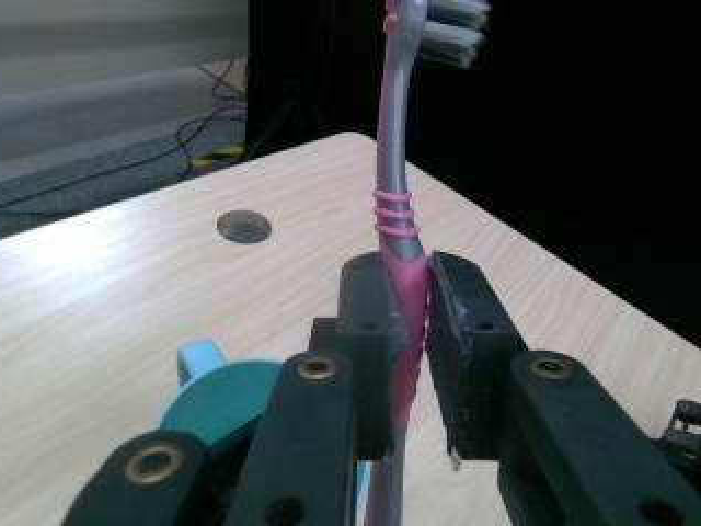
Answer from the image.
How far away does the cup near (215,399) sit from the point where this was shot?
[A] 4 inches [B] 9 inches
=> B
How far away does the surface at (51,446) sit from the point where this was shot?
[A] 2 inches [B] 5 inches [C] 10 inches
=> C
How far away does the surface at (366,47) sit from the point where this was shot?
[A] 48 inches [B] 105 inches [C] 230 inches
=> A
